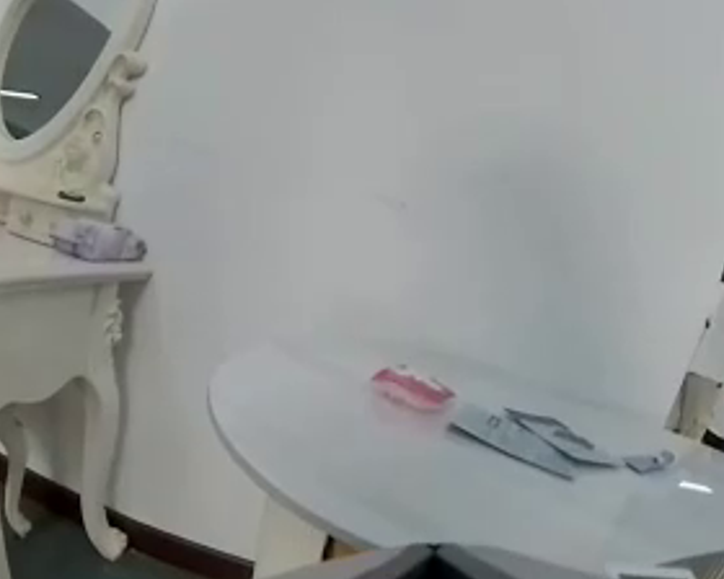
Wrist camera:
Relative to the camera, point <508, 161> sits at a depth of 71.4 centimeters.
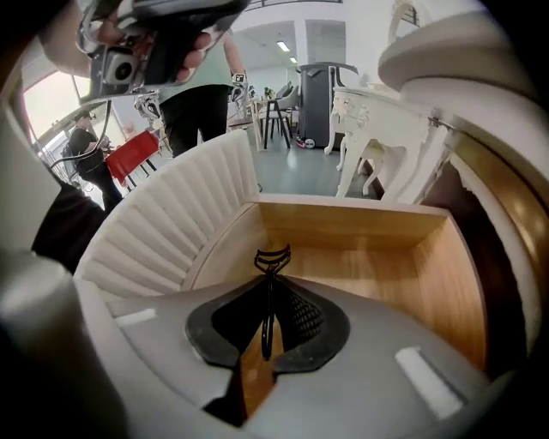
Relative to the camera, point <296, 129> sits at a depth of 198.4 centimeters.
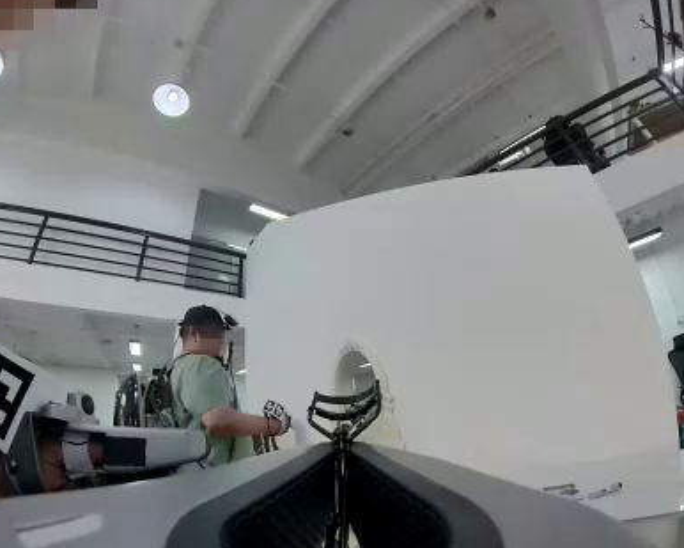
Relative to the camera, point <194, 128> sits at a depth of 445.2 centimeters.
